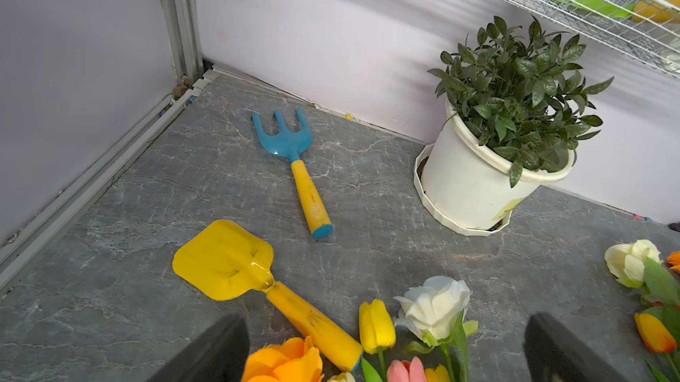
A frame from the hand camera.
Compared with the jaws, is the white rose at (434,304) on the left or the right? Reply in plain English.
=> Compared with the jaws, the white rose at (434,304) is off to the right.
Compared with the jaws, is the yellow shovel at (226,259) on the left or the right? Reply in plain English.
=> Compared with the jaws, the yellow shovel at (226,259) is off to the left.
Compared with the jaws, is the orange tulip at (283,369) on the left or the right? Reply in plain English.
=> Compared with the jaws, the orange tulip at (283,369) is off to the left.
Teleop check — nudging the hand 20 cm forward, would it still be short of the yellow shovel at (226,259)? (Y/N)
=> N
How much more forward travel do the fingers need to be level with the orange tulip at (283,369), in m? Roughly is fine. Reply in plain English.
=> The orange tulip at (283,369) lies ahead of the gripper tips, along the gripper axis, by 0.06 m.
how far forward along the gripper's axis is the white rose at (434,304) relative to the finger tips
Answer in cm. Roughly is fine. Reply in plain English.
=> Along where the gripper points, the separation between its tips and the white rose at (434,304) is 13 cm.
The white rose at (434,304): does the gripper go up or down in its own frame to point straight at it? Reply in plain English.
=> In the gripper's own frame, the vertical direction toward the white rose at (434,304) is down.
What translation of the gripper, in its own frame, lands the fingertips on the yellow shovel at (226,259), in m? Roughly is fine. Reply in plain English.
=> Measured from the fingertips in gripper coordinates, the yellow shovel at (226,259) lies 0.15 m left, 0.12 m down and 0.15 m forward.
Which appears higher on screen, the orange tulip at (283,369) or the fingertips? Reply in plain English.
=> The fingertips are higher in the image.
